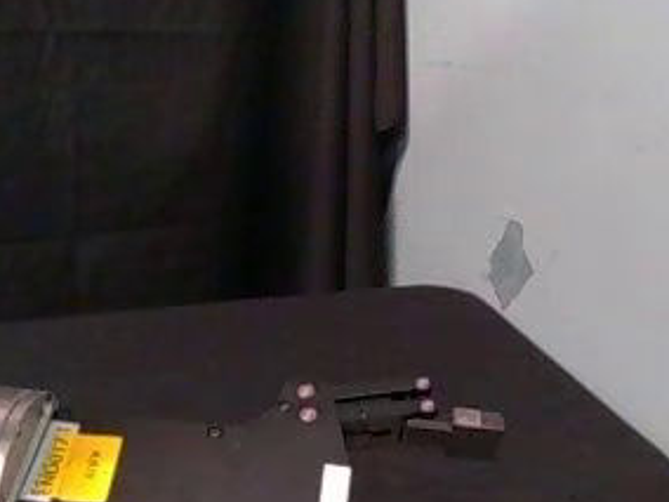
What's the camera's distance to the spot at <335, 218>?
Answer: The spot at <335, 218> sits about 929 mm away.
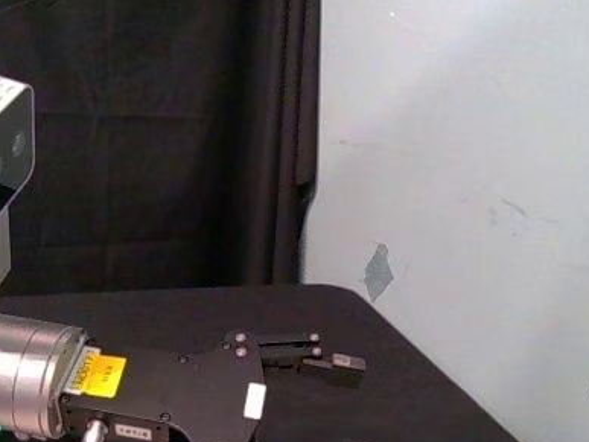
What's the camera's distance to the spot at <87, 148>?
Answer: The spot at <87, 148> sits about 824 mm away.
